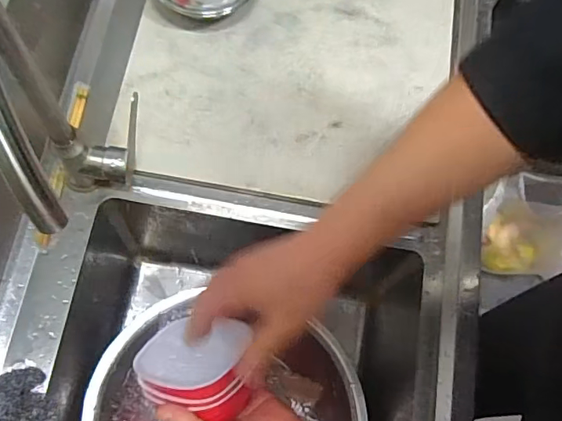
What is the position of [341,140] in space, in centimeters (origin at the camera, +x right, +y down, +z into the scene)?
(7.5, -8.6, 64.8)

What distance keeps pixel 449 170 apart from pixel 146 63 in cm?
44.8

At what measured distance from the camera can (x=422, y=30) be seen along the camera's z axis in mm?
734

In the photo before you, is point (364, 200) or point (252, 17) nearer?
point (364, 200)

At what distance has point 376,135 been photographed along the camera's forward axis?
65.3cm

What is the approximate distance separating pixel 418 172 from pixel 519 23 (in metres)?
0.111

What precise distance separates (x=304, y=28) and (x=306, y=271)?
1.439 feet

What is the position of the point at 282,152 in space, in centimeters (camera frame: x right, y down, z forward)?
(0.0, -7.2, 63.8)

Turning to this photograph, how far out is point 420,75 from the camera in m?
0.703

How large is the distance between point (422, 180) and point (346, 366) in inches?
15.18

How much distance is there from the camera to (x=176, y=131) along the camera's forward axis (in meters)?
0.634

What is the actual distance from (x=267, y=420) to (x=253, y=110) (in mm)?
391

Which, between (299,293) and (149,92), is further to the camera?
(149,92)

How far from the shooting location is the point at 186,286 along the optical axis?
815 millimetres

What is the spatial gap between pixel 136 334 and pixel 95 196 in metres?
0.212

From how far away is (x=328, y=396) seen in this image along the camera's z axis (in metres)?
0.720

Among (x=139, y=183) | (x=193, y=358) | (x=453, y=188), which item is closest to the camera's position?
(x=453, y=188)

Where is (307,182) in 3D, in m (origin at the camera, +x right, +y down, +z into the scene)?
(0.031, -0.032, 0.624)

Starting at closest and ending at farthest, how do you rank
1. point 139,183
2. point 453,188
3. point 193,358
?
point 453,188
point 193,358
point 139,183

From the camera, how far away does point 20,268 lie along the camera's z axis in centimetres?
54.8

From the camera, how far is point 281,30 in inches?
28.22

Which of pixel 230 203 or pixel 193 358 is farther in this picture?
pixel 230 203

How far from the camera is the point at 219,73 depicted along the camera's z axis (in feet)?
2.210
